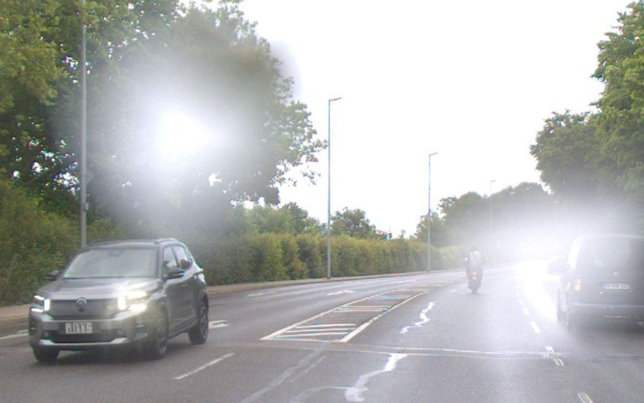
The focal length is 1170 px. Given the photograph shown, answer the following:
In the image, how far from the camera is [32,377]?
1397 centimetres

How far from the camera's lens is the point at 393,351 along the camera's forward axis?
1729 centimetres

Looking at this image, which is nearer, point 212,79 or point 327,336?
point 327,336

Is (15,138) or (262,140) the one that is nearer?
(15,138)

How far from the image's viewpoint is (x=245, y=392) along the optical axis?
1246cm

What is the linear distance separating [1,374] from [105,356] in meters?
1.39

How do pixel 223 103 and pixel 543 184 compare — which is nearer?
pixel 223 103

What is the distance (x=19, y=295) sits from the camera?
31.6 meters

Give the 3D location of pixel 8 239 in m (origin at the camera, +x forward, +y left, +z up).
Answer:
(30.33, 7.98, -0.94)

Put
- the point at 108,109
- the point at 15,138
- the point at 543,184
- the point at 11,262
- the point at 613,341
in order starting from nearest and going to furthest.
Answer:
the point at 613,341 < the point at 11,262 < the point at 15,138 < the point at 108,109 < the point at 543,184

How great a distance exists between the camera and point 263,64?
180 ft

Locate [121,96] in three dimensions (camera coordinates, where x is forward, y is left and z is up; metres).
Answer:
(36.84, 6.21, 3.09)

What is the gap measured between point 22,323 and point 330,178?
4388cm

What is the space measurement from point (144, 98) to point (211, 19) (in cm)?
1229

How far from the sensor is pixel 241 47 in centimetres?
5305

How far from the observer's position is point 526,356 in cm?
1693

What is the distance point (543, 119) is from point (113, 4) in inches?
1559

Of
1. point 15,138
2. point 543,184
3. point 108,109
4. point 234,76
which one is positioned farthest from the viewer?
point 543,184

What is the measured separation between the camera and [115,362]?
1559 cm

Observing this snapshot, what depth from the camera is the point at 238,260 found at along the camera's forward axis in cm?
5349

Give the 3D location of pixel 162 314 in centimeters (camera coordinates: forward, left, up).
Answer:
(1588, 215, -146)

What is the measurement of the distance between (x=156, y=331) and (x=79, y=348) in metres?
1.03

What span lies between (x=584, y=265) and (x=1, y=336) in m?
10.8
